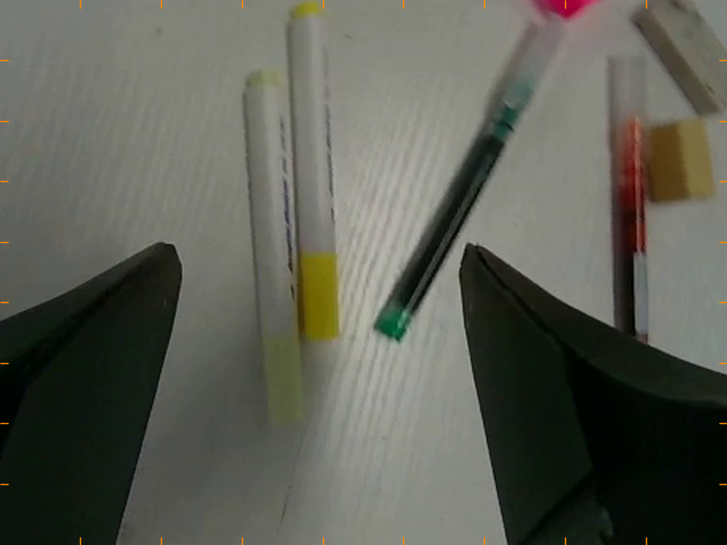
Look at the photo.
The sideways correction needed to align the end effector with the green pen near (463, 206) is five centimetres right.
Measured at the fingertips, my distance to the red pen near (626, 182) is sixteen centimetres.
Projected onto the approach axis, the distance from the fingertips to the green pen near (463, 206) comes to six centimetres.
